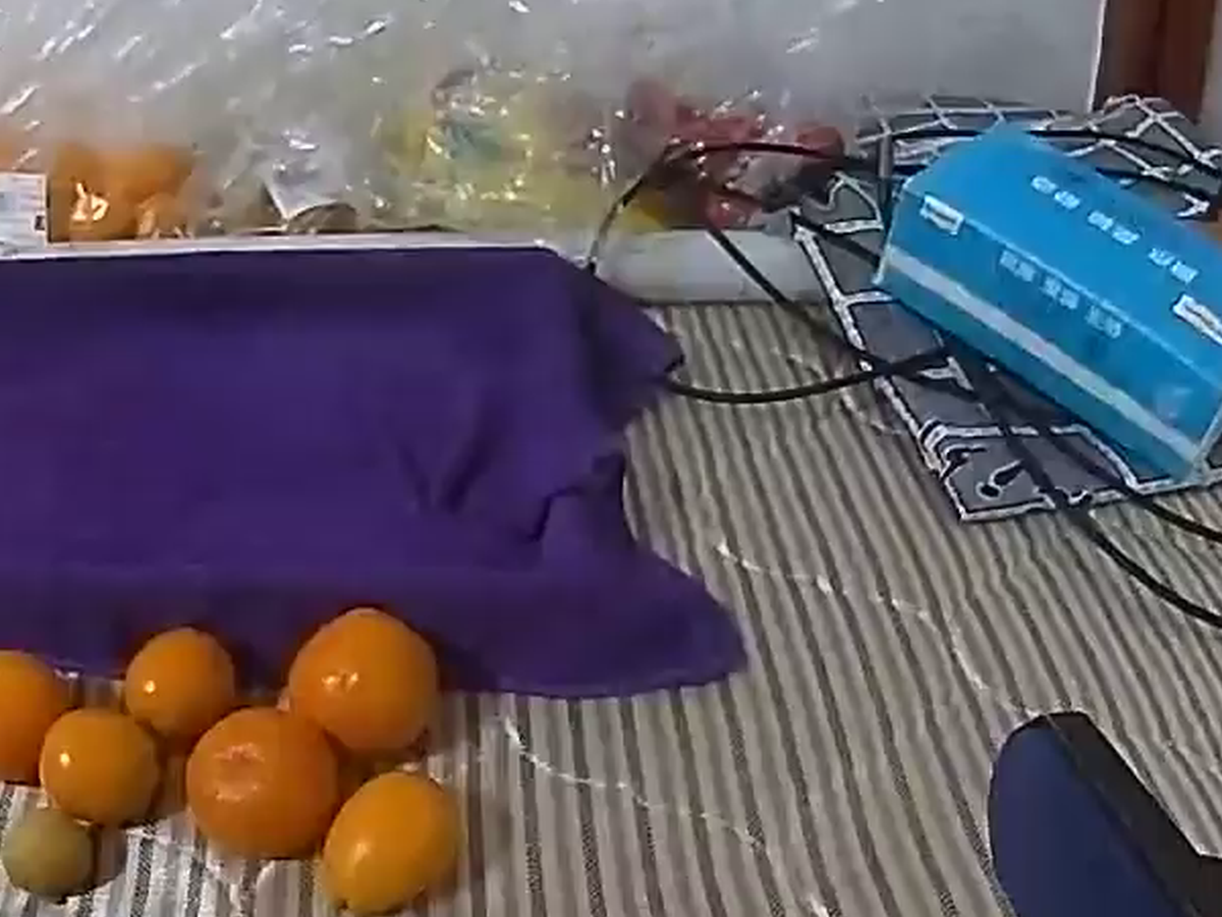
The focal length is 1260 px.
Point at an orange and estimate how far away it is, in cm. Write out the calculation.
Location: (259, 775)
Edges: (188, 767), (336, 797)
Size in pixels = √((336 − 188)² + (797 − 767)²) = 151 px
Physical size ≈ 4.1 cm
Distance = focal length × physical size / size in pixels = 1260 × 4.1 / 151 = 34.2 cm
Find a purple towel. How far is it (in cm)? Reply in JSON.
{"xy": [45, 453], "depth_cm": 48.5}
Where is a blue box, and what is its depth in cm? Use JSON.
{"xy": [1143, 325], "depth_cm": 41.4}
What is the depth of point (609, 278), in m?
0.55
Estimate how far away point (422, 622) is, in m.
0.38
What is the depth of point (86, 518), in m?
0.45
